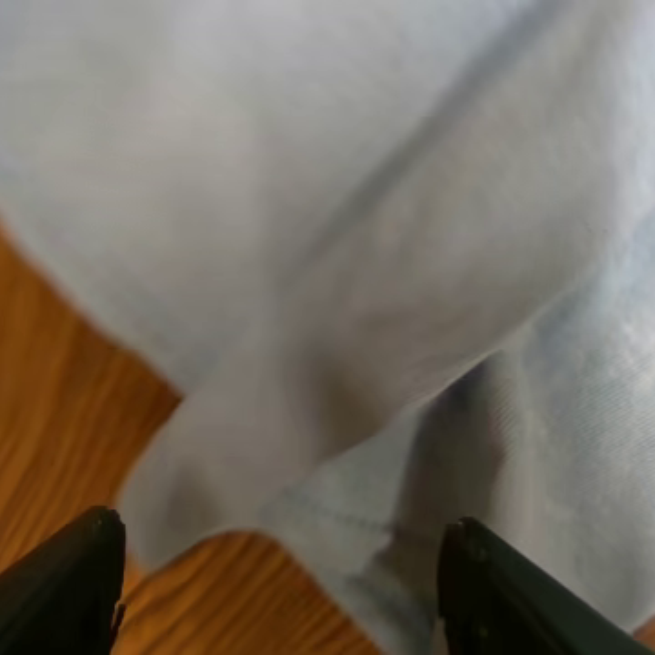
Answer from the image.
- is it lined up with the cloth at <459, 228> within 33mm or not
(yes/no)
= No.
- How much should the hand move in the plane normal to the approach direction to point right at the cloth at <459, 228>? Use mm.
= right: 34 / up: 39
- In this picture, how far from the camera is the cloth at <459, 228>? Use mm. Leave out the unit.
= 114
